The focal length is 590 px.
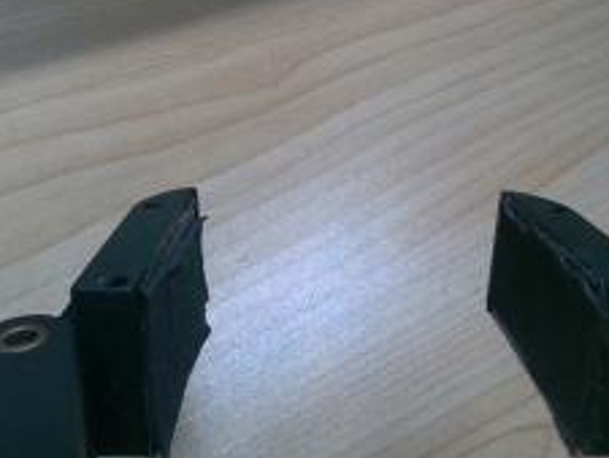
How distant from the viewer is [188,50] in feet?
0.60

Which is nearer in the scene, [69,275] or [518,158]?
[69,275]

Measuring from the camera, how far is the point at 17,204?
144 millimetres

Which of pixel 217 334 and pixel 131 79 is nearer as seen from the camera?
pixel 217 334

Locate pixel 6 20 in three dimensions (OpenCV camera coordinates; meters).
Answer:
(-0.087, -0.061, 0.174)

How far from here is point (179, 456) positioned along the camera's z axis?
12.1 cm

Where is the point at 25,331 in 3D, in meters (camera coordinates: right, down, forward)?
(-0.036, 0.013, 0.075)

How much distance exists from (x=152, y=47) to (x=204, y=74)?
18mm

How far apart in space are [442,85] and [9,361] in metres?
0.17

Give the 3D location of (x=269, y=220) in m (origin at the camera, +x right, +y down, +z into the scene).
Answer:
(-0.009, -0.002, 0.156)

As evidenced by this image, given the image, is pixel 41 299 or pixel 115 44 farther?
pixel 115 44

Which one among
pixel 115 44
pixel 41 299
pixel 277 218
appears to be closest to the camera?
pixel 41 299

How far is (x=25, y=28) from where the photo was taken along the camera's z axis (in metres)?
0.17

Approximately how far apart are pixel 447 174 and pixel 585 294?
10.4 centimetres

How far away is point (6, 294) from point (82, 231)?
2.2cm

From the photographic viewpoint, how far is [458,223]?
0.17 metres

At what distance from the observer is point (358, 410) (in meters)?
0.13

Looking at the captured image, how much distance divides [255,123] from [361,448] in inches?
3.73

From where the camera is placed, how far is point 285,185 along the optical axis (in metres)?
0.16

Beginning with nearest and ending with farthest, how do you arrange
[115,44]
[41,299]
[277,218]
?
[41,299] < [277,218] < [115,44]

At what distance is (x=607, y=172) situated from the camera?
194 millimetres

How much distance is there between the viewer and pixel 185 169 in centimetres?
15.9

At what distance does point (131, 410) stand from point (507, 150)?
0.15m
